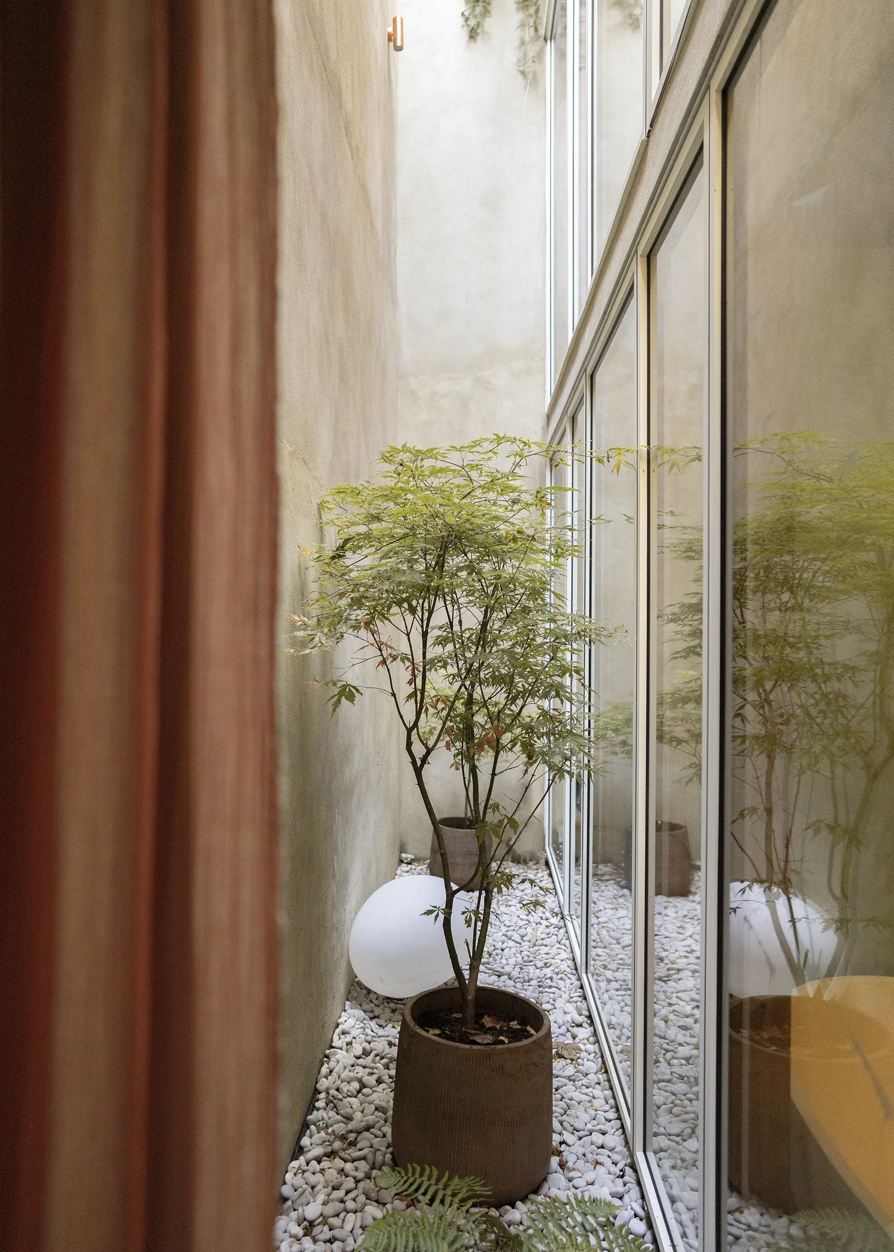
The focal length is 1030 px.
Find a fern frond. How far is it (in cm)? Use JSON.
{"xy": [433, 1187], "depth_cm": 219.6}
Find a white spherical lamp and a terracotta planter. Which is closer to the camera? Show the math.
White spherical lamp: pixel (406, 936), depth ≈ 312.4 cm
Terracotta planter: pixel (475, 1097), depth ≈ 230.5 cm
Comparison: 230.5 < 312.4
Closer: terracotta planter
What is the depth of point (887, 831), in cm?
130.6
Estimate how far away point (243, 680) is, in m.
0.961
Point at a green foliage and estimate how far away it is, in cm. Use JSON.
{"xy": [463, 636], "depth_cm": 270.6}
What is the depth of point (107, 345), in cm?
94.7
